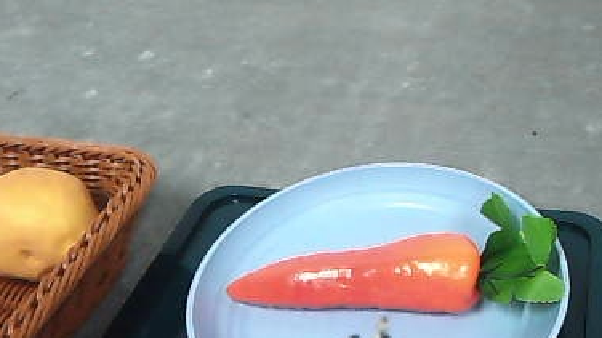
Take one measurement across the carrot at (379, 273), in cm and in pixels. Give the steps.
Actual size ≈ 12.8 cm
Opposite edges: (245, 273), (479, 273)
Size in pixels = 479 - 245 = 234 px
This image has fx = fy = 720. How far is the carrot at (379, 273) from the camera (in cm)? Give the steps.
Depth = focal length · actual size / size in pixels = 720 · 12.8 / 234 = 39.4 cm
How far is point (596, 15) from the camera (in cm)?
63.0
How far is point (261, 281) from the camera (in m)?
0.390
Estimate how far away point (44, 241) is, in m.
0.400
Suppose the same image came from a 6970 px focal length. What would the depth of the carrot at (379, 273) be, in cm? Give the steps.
Depth = focal length · actual size / size in pixels = 6970 · 12.8 / 234 = 381.3 cm
